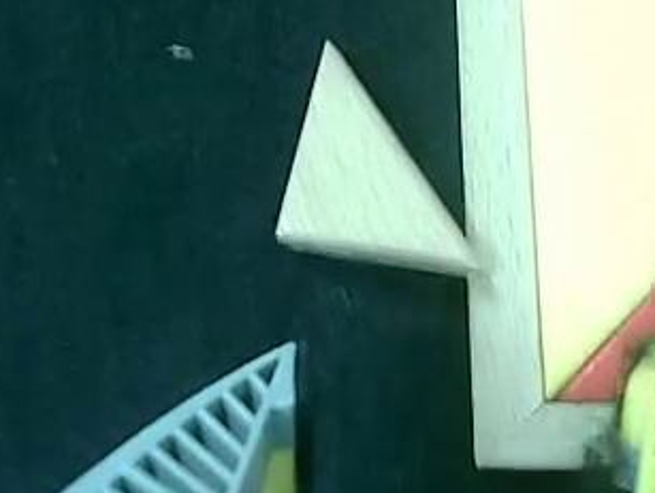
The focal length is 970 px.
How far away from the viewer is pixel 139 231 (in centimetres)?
16.3

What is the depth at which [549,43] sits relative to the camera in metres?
0.158

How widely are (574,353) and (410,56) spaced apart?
0.057m

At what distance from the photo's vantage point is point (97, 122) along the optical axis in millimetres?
168

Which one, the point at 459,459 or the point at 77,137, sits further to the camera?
the point at 77,137

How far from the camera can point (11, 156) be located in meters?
0.169

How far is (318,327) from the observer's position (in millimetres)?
155

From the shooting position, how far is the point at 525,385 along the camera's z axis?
145 mm

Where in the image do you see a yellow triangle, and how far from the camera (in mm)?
(632,129), 152 mm

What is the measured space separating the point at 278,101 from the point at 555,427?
2.76 inches

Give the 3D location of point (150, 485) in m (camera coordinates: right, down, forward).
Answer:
(-0.018, 0.024, 0.101)

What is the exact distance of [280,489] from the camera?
11.6 cm

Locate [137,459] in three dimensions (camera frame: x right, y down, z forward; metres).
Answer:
(-0.020, 0.023, 0.104)

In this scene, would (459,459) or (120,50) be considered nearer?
(459,459)

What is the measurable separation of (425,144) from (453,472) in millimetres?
53

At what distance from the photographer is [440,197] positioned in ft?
0.516

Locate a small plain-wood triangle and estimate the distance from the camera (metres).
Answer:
(355, 182), 0.153 metres

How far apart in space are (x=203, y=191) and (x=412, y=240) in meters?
0.038
